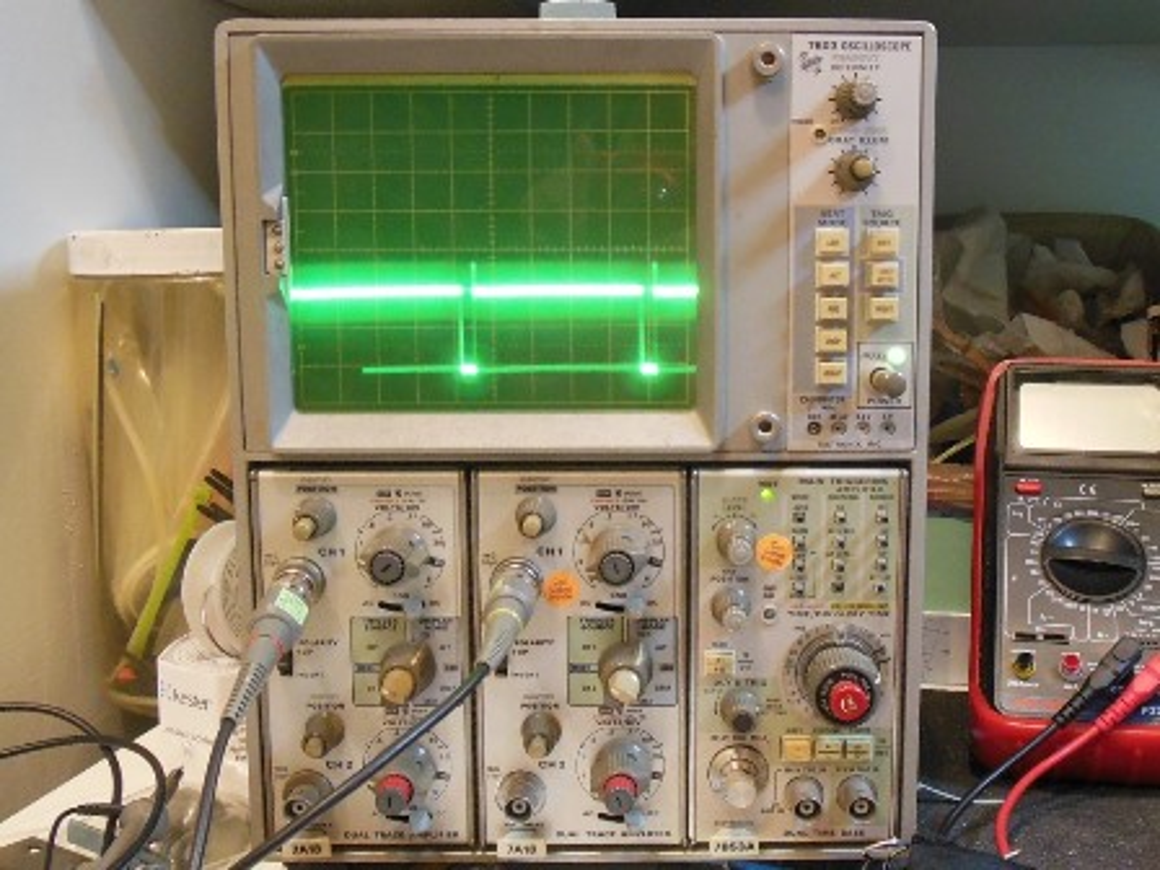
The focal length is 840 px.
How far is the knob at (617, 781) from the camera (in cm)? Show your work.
Endpoints: (623, 736), (623, 817)
Actual size ≈ 2.6 cm
Size in pixels = 817 − 736 = 81 px
Distance from the camera = focal length × actual size / size in pixels = 840 × 2.6 / 81 = 27.0 cm
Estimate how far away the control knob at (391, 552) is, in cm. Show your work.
Endpoints: (361, 555), (430, 555)
Actual size ≈ 2.2 cm
Size in pixels = 430 − 361 = 69 px
Distance from the camera = focal length × actual size / size in pixels = 840 × 2.2 / 69 = 26.8 cm
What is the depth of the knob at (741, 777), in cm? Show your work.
Endpoints: (738, 744), (738, 809)
Actual size ≈ 2.1 cm
Size in pixels = 809 − 744 = 65 px
Distance from the camera = focal length × actual size / size in pixels = 840 × 2.1 / 65 = 27.1 cm
